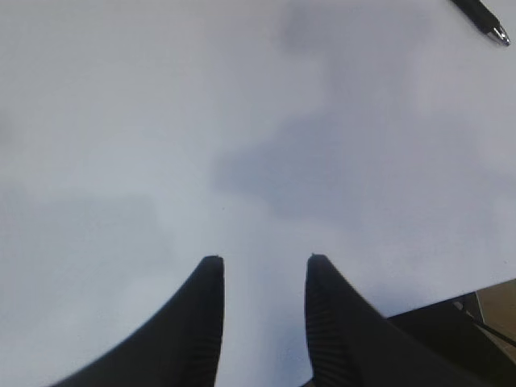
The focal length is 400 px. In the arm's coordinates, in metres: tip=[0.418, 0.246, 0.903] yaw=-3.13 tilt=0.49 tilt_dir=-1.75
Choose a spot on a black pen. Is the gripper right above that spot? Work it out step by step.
Black pen: pixel (486, 22)
Spot straight below the gripper: (242, 254)
Gap right in the picture ≈ 0.163 m
Gap up in the picture ≈ 0.156 m
Picture right, in the arm's axes = (cos(yaw), sin(yaw)) = (cos(-3.13), sin(-3.13)) = (-1.000, -0.012)
Picture up, in the arm's axes = (-sin(yaw), cos(yaw)) = (0.012, -1.000)
Move = gap right × picture right + gap up × picture up = 0.163 × (-1.000, -0.012) + 0.156 × (0.012, -1.000) = (-0.161, -0.158) m
Goal = tip + move = (0.418, 0.246) + (-0.161, -0.158) = (0.257, 0.088) m
Distance to move = √((-0.161)² + (-0.158)²) = 0.226 m
Lined up (within 0.02 m)? 0.226 ≥ 0.02, so no
